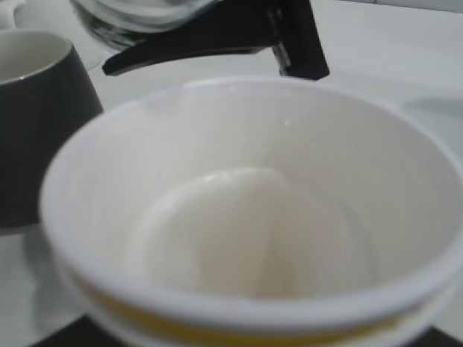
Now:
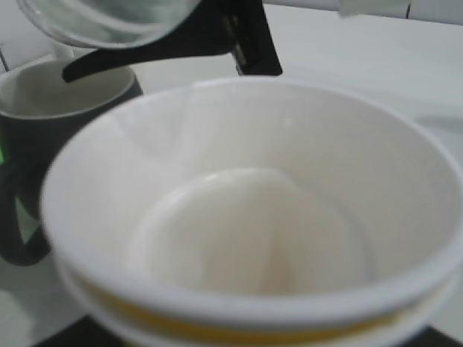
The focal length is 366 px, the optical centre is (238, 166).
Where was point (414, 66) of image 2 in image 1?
[380, 46]
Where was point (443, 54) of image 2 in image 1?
[409, 36]
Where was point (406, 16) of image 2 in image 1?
[373, 0]
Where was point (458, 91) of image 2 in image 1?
[423, 70]
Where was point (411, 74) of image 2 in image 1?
[376, 55]
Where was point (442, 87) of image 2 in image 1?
[407, 67]
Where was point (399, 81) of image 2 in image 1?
[364, 62]
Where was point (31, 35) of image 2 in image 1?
out of view
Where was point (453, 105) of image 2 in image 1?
[418, 84]
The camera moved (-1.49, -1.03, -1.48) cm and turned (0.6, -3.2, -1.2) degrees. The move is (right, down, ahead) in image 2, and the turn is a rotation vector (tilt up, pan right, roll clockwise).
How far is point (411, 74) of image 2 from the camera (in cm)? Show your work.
Match in image 1: (376, 55)
Lens distortion: small
With the camera's turn undone = (376, 55) rotated by (-0.6, 3.2, 1.2) degrees = (402, 60)
Parallax in y = 60 − 74 = -14 px
Pixels from centre = 60 − 166 = -106 px
Depth = (focal length × move down − pixels from centre × move ahead) ÷ parallax = (366 × (-1.03) − (-106) × (-1.48)) ÷ (-14) = (-376.98 − 156.88) ÷ (-14) = -533.86 ÷ (-14) = 38.1 cm
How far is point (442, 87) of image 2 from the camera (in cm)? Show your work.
Match in image 1: (407, 67)
Lens distortion: small
With the camera's turn undone = (407, 67) rotated by (-0.6, 3.2, 1.2) degrees = (434, 72)
Parallax in y = 72 − 87 = -15 px
Pixels from centre = 72 − 166 = -94 px
Depth = (focal length × move down − pixels from centre × move ahead) ÷ parallax = (366 × (-1.03) − (-94) × (-1.48)) ÷ (-15) = (-376.98 − 139.12) ÷ (-15) = -516.1 ÷ (-15) = 34.4 cm
